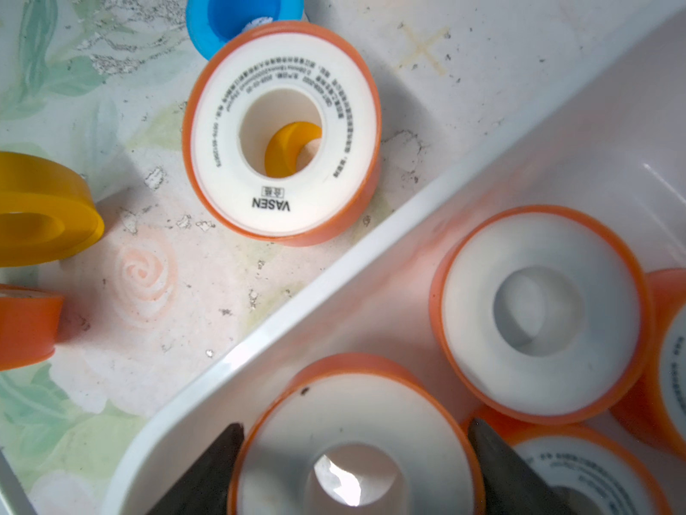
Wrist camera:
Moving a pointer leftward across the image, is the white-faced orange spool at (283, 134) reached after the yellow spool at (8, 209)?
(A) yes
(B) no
(B)
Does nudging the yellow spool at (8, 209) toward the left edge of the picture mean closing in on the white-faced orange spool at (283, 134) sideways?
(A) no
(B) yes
(A)
